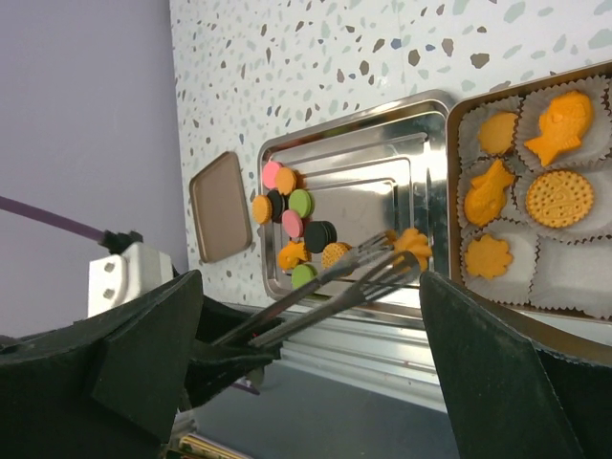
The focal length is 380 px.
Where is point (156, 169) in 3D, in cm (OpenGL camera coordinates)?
(-36.9, 15.4, -87.8)

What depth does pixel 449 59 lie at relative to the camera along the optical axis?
1.283 feet

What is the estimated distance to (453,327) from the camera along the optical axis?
0.112 metres

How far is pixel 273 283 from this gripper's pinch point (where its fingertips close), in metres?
0.483

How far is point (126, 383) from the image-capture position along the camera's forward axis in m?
0.090

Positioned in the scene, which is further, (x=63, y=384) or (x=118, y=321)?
(x=118, y=321)

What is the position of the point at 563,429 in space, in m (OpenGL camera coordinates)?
(0.044, -0.034, -0.065)

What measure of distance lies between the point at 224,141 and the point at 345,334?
0.435m

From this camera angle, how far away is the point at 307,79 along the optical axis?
0.547 metres

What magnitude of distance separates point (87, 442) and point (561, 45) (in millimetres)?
411

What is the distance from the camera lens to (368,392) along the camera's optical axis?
48.8cm

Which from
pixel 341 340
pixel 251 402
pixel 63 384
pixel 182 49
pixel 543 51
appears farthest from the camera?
pixel 182 49

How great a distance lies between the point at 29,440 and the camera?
0.208 ft

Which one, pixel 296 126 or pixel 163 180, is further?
pixel 163 180

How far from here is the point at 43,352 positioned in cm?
7.0

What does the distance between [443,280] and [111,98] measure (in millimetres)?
906

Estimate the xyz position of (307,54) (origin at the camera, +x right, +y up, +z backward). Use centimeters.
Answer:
(-0.9, 26.2, -54.4)

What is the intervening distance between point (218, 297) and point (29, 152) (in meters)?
0.455

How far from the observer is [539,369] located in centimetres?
6.9

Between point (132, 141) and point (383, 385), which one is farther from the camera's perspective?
point (132, 141)

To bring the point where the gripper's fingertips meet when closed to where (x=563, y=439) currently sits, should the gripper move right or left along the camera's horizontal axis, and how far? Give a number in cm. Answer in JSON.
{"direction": "right", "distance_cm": 4.6}

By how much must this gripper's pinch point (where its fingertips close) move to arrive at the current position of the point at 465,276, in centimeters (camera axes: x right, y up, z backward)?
(14.8, -2.2, -21.4)

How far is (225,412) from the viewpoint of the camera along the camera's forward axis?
75.8cm

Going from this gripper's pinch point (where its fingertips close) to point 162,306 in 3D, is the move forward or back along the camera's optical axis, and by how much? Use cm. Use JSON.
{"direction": "back", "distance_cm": 3.9}

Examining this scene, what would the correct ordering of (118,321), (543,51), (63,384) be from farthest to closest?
(543,51) > (118,321) > (63,384)

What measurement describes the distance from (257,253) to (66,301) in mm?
408

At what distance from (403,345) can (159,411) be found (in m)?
0.382
